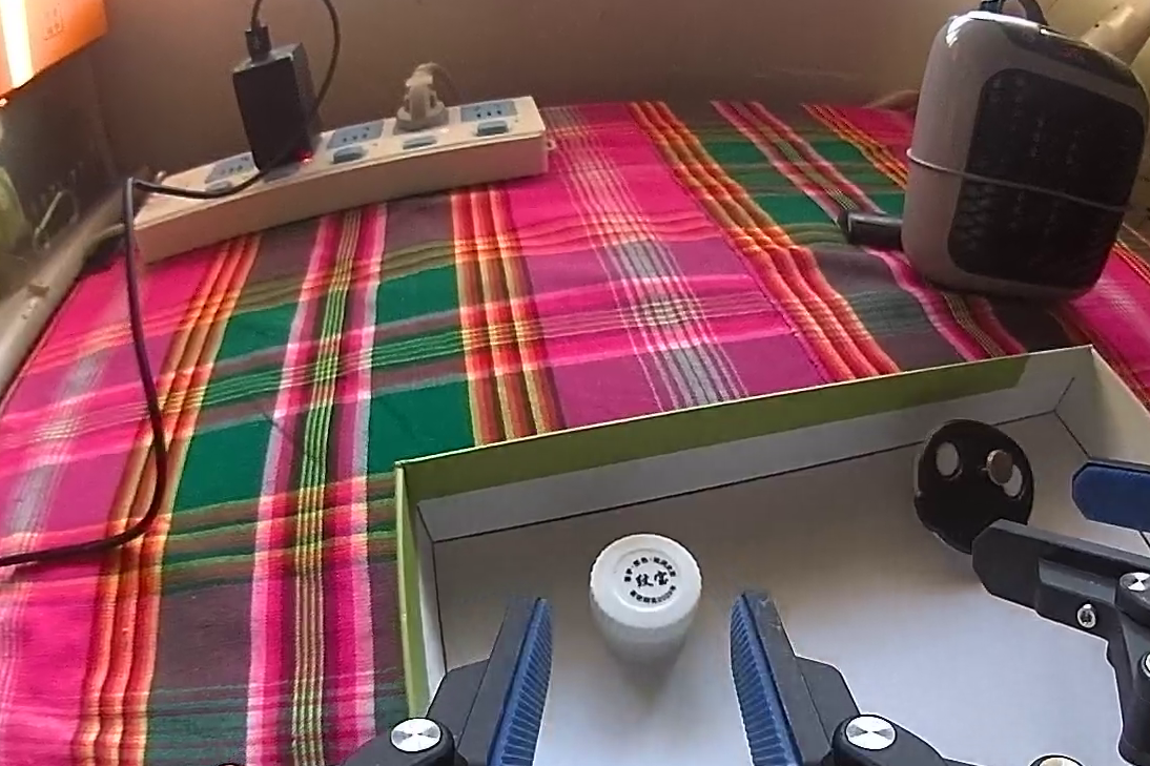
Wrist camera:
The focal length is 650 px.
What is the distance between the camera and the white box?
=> I'd say 0.199 m.
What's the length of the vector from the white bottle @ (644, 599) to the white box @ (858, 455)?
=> The distance is about 0.091 m.
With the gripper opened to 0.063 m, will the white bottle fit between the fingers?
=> yes
